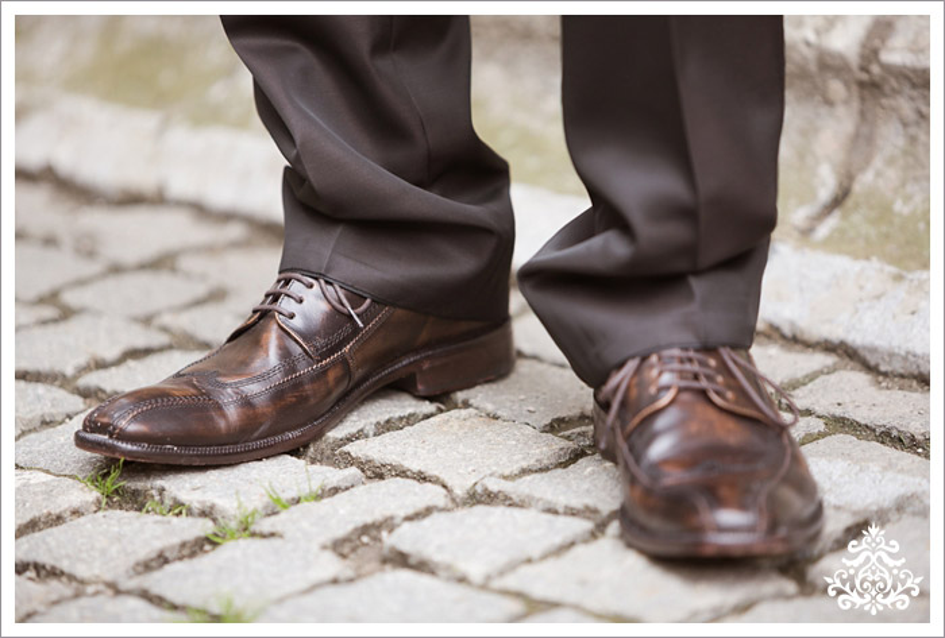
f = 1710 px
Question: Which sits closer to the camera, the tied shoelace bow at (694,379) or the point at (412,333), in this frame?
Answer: the tied shoelace bow at (694,379)

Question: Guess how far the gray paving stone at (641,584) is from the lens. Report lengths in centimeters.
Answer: 90.8 cm

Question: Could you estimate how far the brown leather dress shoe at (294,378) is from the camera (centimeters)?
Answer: 108.3 cm

